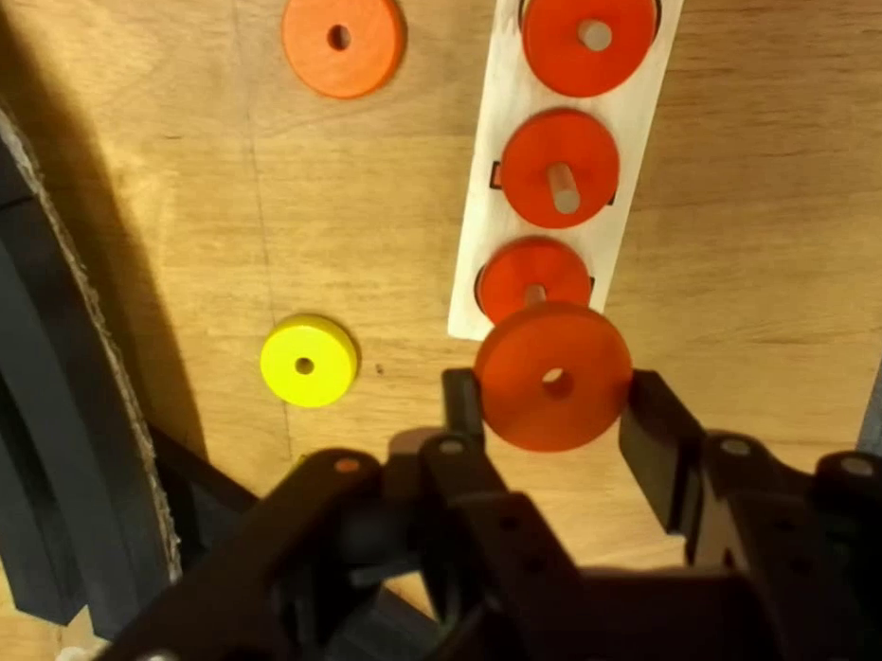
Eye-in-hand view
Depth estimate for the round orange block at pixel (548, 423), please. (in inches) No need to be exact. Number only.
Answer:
7
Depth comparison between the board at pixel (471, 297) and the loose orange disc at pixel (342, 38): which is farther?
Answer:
board
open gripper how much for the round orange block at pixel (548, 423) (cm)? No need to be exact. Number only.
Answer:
4
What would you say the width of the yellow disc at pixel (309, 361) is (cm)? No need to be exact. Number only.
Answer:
4
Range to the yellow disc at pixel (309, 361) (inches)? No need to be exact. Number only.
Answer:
11
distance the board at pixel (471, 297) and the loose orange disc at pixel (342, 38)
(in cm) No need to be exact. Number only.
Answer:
10
